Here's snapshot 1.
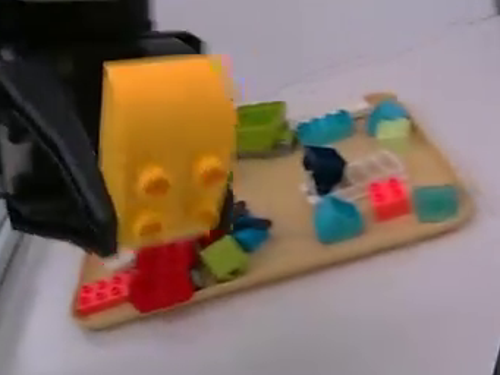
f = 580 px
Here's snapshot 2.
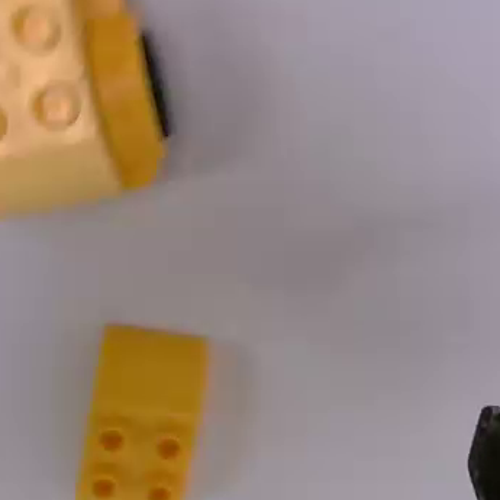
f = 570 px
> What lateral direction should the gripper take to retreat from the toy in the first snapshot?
left
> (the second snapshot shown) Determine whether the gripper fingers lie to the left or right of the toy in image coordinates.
right
